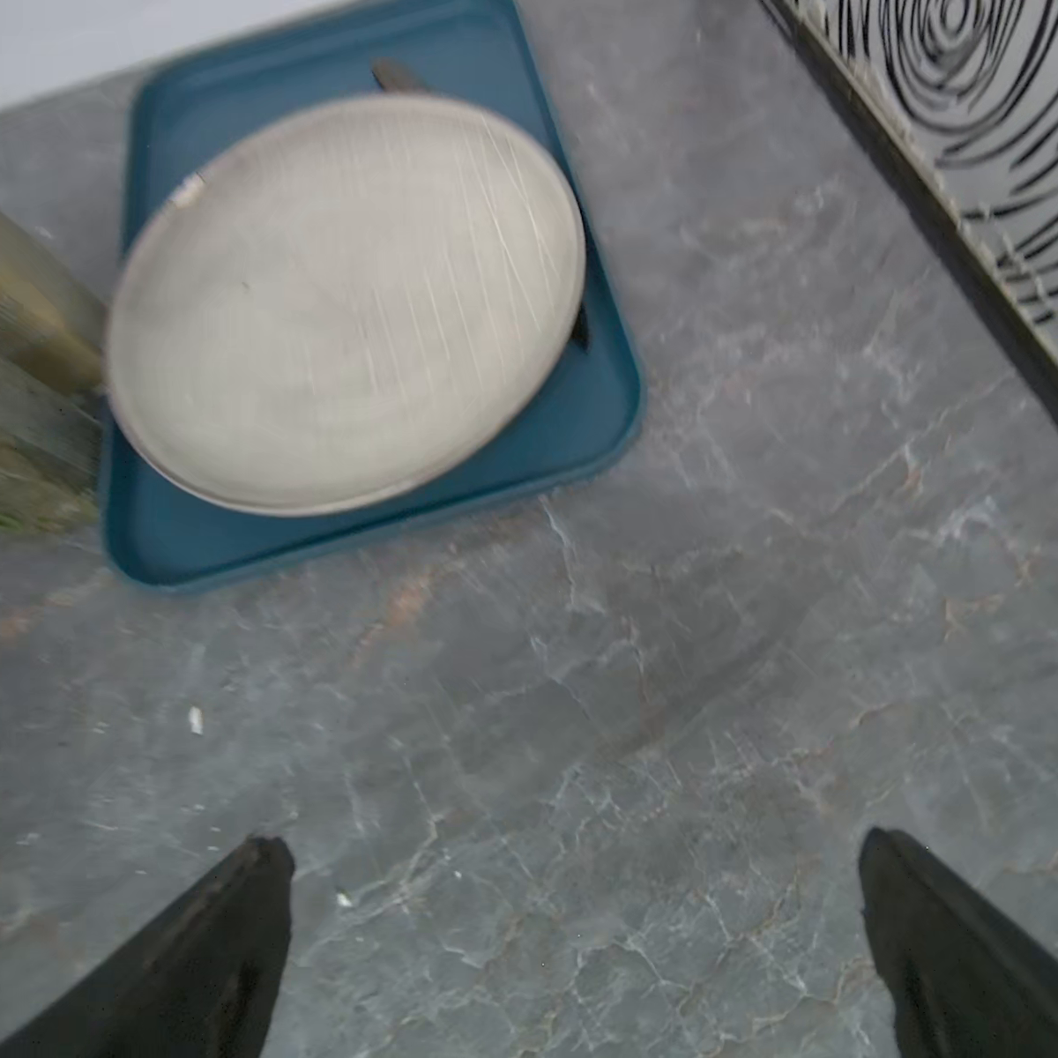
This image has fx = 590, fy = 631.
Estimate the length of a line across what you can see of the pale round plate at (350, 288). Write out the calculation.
True size ≈ 20.4 cm
Edges: (116, 420), (572, 192)
Apparent size = √((572 − 116)² + (420 − 192)²) = 510 px
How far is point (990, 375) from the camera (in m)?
0.24
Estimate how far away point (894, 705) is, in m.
0.20
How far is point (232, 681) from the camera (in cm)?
22.0
